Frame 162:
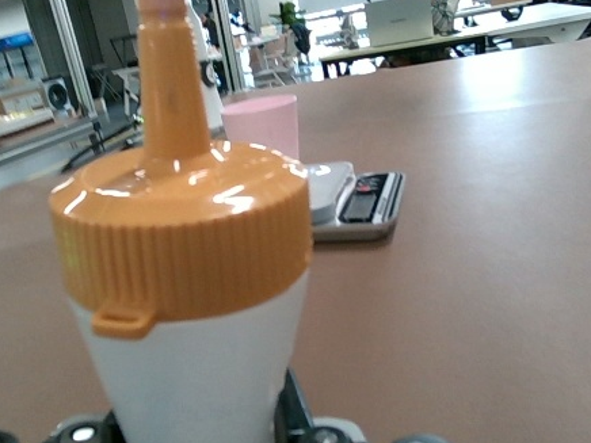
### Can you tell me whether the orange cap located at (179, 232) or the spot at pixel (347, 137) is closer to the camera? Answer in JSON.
{"value": "orange cap located at (179, 232)"}

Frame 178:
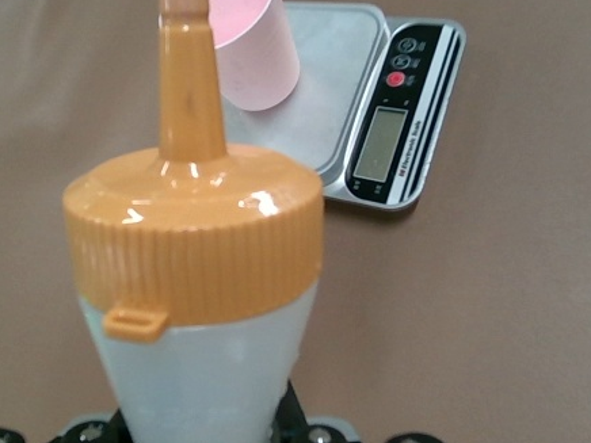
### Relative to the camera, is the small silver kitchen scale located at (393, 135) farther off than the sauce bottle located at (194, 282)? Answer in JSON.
{"value": true}

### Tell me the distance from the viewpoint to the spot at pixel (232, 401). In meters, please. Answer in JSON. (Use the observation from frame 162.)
{"value_m": 0.108}

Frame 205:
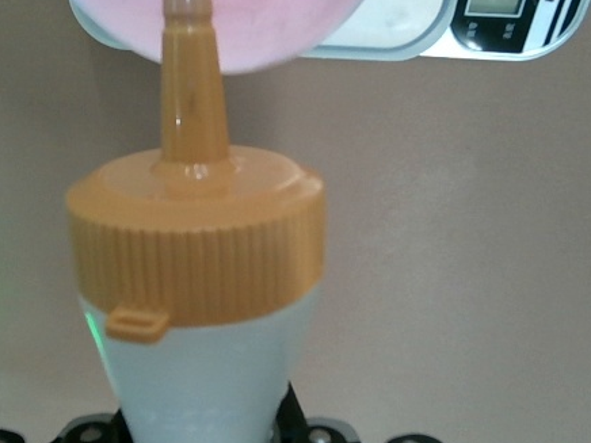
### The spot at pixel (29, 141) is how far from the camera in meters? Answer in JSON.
{"value_m": 0.277}

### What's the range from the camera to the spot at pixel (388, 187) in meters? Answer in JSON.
{"value_m": 0.286}

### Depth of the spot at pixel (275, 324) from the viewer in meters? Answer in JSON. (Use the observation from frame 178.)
{"value_m": 0.094}

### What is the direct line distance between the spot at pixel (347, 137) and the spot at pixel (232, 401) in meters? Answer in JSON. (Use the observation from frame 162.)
{"value_m": 0.763}

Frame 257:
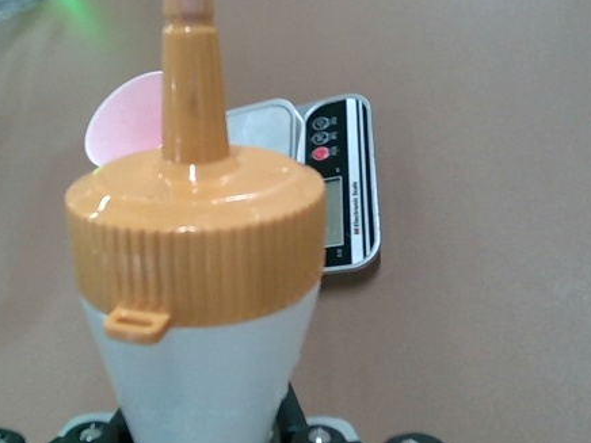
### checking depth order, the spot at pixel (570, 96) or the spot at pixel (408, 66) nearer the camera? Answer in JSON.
{"value": "spot at pixel (570, 96)"}

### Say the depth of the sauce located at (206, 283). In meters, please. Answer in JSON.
{"value_m": 0.083}

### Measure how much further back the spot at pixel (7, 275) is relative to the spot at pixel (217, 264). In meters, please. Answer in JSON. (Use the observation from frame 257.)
{"value_m": 0.387}

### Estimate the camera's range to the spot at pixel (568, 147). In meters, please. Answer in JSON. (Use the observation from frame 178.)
{"value_m": 0.333}

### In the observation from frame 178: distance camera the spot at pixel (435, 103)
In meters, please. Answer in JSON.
{"value_m": 0.349}

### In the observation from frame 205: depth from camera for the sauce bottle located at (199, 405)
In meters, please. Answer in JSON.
{"value_m": 0.099}

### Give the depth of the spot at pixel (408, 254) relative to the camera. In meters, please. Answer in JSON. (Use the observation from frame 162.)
{"value_m": 0.428}

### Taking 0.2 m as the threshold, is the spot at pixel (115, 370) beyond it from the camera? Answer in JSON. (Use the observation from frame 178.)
{"value": false}

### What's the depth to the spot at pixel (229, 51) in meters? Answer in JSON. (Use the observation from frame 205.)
{"value_m": 0.121}

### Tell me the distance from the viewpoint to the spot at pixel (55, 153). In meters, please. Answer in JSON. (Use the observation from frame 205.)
{"value_m": 0.281}

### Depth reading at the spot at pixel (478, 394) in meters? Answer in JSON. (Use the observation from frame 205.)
{"value_m": 0.401}

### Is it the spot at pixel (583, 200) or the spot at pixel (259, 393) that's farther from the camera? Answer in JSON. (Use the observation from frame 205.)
{"value": "spot at pixel (583, 200)"}

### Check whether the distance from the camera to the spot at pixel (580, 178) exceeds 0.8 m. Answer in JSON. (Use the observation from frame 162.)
{"value": false}

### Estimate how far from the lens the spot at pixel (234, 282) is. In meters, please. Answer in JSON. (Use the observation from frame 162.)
{"value_m": 0.094}

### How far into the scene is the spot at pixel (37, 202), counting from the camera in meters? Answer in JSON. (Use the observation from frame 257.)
{"value_m": 0.507}

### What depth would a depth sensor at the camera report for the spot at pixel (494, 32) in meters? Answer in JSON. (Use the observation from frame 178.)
{"value_m": 0.378}

